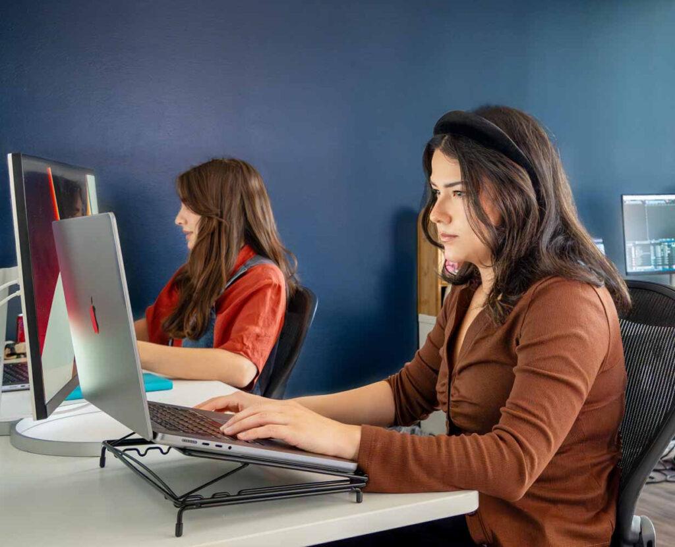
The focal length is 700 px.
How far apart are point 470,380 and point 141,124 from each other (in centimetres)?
214

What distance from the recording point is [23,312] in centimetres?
86

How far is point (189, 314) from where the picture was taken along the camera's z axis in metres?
2.09

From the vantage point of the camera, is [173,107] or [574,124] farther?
[574,124]

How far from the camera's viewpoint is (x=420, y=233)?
135 inches

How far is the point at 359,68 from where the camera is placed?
10.8ft

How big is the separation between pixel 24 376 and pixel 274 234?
83 cm

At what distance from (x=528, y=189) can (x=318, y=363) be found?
7.44 ft

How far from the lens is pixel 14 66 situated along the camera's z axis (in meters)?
2.60

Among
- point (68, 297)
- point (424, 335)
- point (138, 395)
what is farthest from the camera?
point (424, 335)

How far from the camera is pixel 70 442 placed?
1060 millimetres

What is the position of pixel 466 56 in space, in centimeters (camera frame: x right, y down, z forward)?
(66, -111, 357)

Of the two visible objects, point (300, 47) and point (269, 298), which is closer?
point (269, 298)

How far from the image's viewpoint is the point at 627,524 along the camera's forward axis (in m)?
1.07

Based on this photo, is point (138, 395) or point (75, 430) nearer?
point (138, 395)

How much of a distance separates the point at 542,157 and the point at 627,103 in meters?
3.29

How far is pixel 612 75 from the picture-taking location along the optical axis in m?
3.98

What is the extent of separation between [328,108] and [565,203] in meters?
2.22

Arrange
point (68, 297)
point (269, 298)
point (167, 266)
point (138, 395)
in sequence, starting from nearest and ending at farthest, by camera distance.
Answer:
1. point (138, 395)
2. point (68, 297)
3. point (269, 298)
4. point (167, 266)

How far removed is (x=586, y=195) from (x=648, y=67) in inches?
34.4

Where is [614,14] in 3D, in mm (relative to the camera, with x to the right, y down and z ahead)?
(1569, -1474, 3973)

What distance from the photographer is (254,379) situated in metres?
1.87

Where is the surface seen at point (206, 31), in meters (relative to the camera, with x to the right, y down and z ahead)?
(-0.55, -1.02, 2.94)
